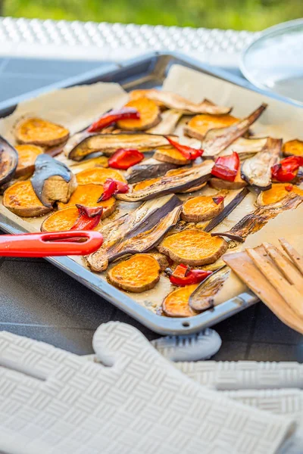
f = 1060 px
Range to the red bell pepper piece at (114,118)? Reply in plain English. Relative to the camera, the red bell pepper piece at (114,118) sits at a depth of 1.186m.
Which is physically bigger? the red bell pepper piece at (114,118) or the roasted eggplant slice at (111,144)
Reply in plain English. In the comparison of the red bell pepper piece at (114,118) and the roasted eggplant slice at (111,144), the larger is the roasted eggplant slice.
How long is the roasted sweet potato slice at (193,247) from one end to the other? Reply in plain English. End to end, the roasted sweet potato slice at (193,247) spans about 0.063m.
